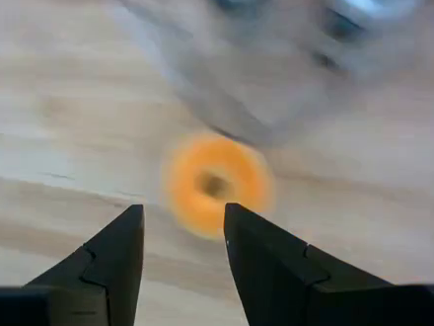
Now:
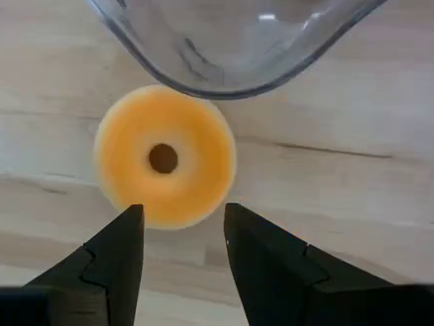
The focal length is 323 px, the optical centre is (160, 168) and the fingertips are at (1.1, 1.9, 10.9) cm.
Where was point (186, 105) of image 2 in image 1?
[233, 147]
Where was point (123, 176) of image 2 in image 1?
[182, 197]
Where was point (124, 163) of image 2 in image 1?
[183, 187]
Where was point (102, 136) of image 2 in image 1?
[168, 167]
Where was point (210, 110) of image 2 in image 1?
[252, 151]
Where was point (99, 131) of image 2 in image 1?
[163, 164]
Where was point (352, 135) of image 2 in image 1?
[373, 176]
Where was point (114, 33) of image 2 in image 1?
[179, 98]
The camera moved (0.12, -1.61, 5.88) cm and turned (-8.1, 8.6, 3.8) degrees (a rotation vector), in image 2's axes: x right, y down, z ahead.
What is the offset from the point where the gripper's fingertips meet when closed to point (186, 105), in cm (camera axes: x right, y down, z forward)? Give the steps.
In image 1: (233, 147)
Lens distortion: small
Corrected for the turn = (233, 147) rotated by (8.1, -8.6, -3.8) degrees = (181, 98)
Shift in y = 98 - 105 = -7 px, too small to triangulate
Estimated depth ≈ 17.0 cm
Right of the camera = (x - centre x) * depth / focal length = (186 - 160) * 17.0 / 323 = 1.4 cm
Down from the camera = (y - centre y) * depth / focal length = (105 - 168) * 17.0 / 323 = -3.3 cm
Offset = (right, down, depth) - fingertips = (1.4, -3.3, 17.0) - (1.1, 1.9, 10.9) = (0.3, -5.2, 6.1) cm
Is that point where the fingertips would close? no
